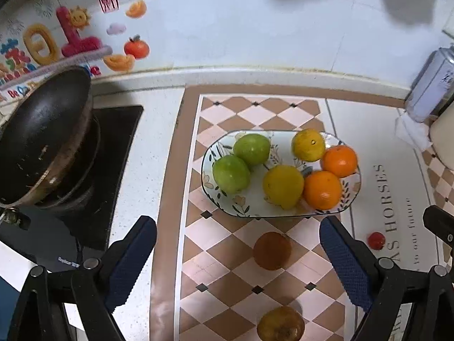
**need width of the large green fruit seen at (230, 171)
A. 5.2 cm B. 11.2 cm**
A

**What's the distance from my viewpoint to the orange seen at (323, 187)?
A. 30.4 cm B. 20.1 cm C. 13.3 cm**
A

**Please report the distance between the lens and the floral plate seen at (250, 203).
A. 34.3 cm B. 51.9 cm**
A

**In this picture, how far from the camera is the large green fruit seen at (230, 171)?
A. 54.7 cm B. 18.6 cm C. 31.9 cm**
C

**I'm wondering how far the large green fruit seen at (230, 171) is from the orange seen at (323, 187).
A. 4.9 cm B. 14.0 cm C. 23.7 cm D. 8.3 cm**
B

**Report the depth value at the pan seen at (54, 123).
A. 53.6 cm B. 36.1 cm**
B

